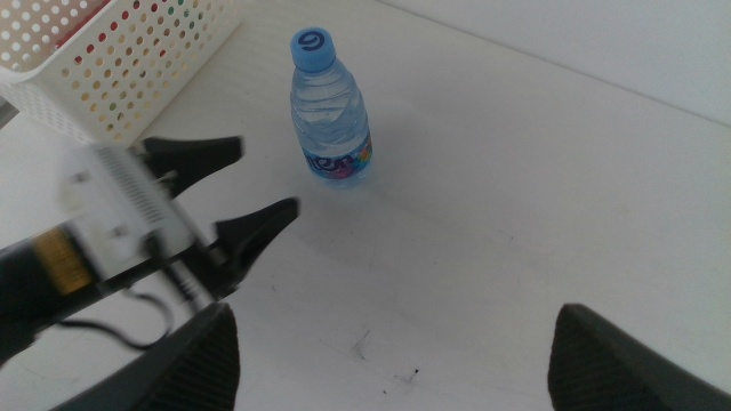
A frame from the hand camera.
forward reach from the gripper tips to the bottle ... 0.316 meters
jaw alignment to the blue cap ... left 0.047 meters / up 0.053 meters
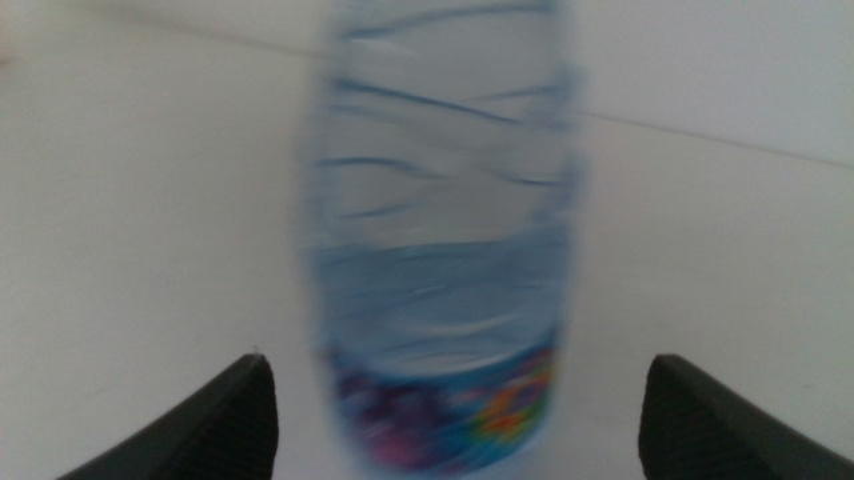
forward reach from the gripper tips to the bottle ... 0.158 meters
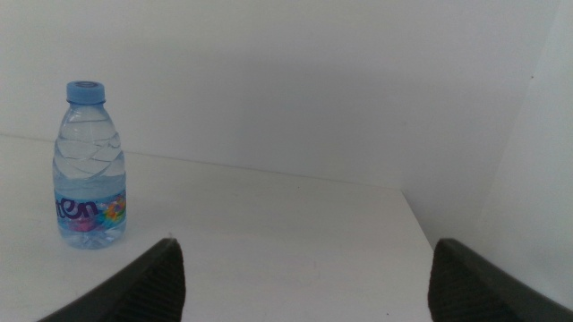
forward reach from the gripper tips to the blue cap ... 0.263 meters
